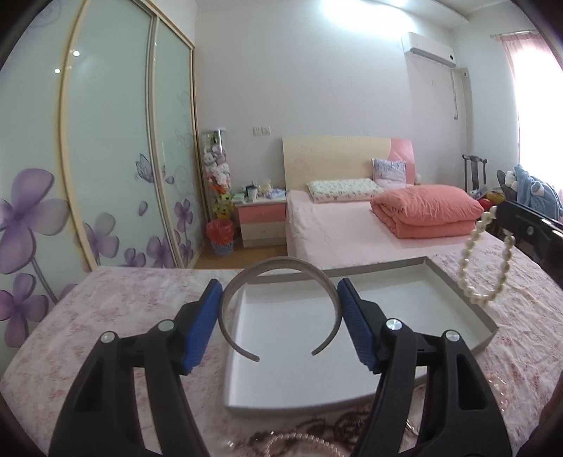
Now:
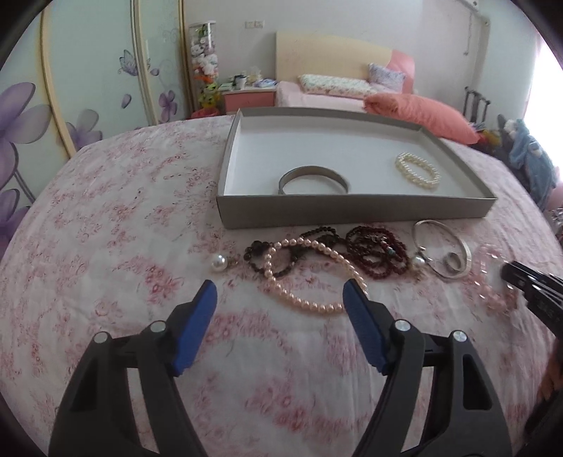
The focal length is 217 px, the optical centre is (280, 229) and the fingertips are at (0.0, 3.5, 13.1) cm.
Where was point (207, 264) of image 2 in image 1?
[218, 443]
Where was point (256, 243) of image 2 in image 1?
[257, 433]
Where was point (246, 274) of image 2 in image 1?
[250, 453]
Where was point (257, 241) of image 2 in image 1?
[258, 432]
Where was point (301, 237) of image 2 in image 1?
[294, 431]
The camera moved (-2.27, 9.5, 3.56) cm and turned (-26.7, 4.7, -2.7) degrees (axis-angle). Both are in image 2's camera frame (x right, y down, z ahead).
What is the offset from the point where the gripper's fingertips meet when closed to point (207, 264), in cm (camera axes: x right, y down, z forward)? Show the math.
Same point in image 1: (218, 443)
Lens distortion: too large to triangulate
Depth by eye ~ 15.1 cm
Right of the camera ~ -5.4 cm
Down from the camera ~ 2.6 cm
Offset = (right, down, depth) - fingertips = (-5.4, 2.6, 15.1) - (0.0, 3.5, 13.1) = (-5.4, -0.9, 2.0) cm
If I closed now, would that point be between the fingertips? no
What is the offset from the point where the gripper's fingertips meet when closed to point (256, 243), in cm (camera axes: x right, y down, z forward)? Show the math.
Same point in image 1: (257, 433)
Lens distortion: too large to triangulate
Depth by eye ~ 15.4 cm
Right of the camera = (x - centre x) * depth / focal length = (256 - 280) * 15.4 / 217 = -1.7 cm
Down from the camera = (y - centre y) * depth / focal length = (243 - 229) * 15.4 / 217 = 1.0 cm
Offset = (right, down, depth) - fingertips = (-1.7, 1.0, 15.4) - (0.0, 3.5, 13.1) = (-1.7, -2.5, 2.3) cm
If I closed now, would that point be between the fingertips? no
